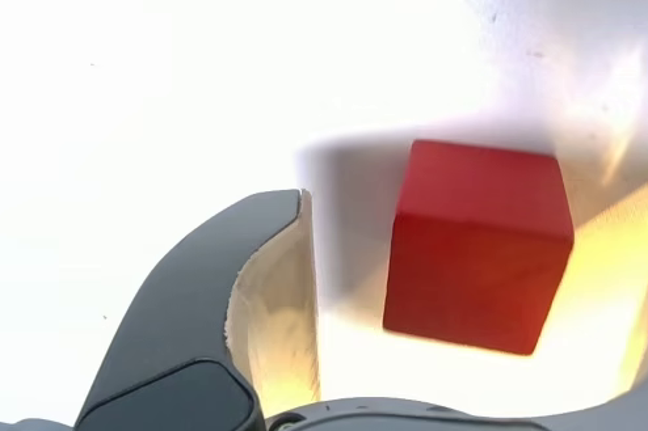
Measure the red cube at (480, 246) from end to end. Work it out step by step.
True size ≈ 5.4 cm
Edge pixels: (463, 344), (498, 149)
Size in pixels = √((498 - 463)² + (344 - 149)²) = 198 px
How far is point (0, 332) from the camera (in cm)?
28.0
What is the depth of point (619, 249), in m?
0.151
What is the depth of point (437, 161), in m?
0.135
